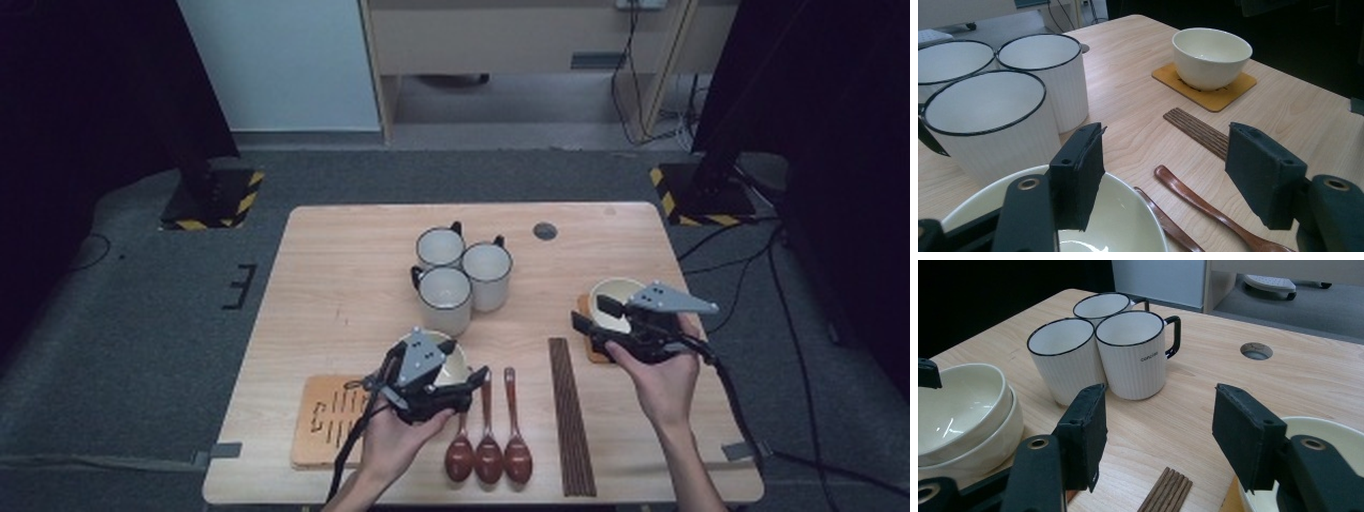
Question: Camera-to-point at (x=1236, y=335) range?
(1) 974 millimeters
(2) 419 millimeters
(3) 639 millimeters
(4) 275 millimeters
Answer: (2)

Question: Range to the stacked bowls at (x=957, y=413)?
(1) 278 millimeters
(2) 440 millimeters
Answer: (1)

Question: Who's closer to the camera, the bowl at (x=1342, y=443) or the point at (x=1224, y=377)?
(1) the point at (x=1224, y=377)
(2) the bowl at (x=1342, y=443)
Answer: (2)

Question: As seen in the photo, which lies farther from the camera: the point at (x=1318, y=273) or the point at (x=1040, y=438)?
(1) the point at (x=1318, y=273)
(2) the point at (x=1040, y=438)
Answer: (1)

